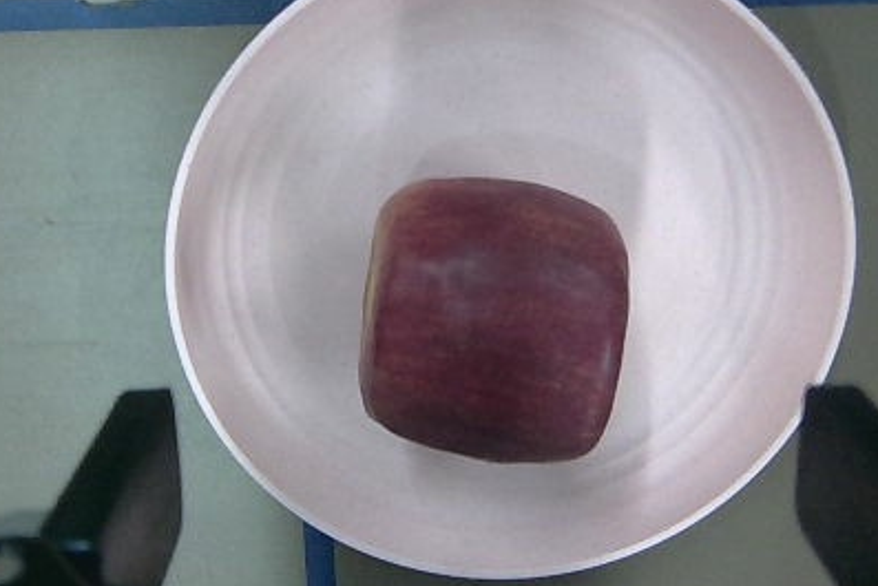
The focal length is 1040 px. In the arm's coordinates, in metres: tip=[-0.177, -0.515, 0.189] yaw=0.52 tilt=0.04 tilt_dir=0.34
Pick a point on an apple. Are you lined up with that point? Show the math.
Apple: at (498, 277)
Where the gripper would land: (453, 241)
Error right in the image ≈ 0.010 m
Error up in the image ≈ -0.008 m
Image right, in the arm's axes = (cos(yaw), sin(yaw)) = (cos(0.52), sin(0.52)) = (0.868, 0.497)
Image up, in the arm's axes = (-sin(yaw), cos(yaw)) = (-0.497, 0.868)
Move = error right × image right + error up × image up = 0.010 × (0.868, 0.497) + (-0.008) × (-0.497, 0.868) = (0.013, -0.002) m
Target = tip + move = (-0.177, -0.515) + (0.013, -0.002) = (-0.164, -0.517) m
Length of the move = √(0.013² + (-0.002)²) = 0.013 m
Lined up (within 0.02 m)? 0.013 < 0.02, so yes
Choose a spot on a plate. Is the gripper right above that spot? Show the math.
Plate: at (554, 56)
Where the gripper would land: (453, 241)
Error right in the image ≈ 0.032 m
Error up in the image ≈ 0.038 m
Image right, in the arm's axes = (cos(yaw), sin(yaw)) = (cos(0.52), sin(0.52)) = (0.868, 0.497)
Image up, in the arm's axes = (-sin(yaw), cos(yaw)) = (-0.497, 0.868)
Move = error right × image right + error up × image up = 0.032 × (0.868, 0.497) + 0.038 × (-0.497, 0.868) = (0.009, 0.049) m
Target = tip + move = (-0.177, -0.515) + (0.009, 0.049) = (-0.168, -0.466) m
Length of the move = √(0.009² + 0.049²) = 0.050 m
Lined up (within 0.02 m)? 0.050 ≥ 0.02, so no
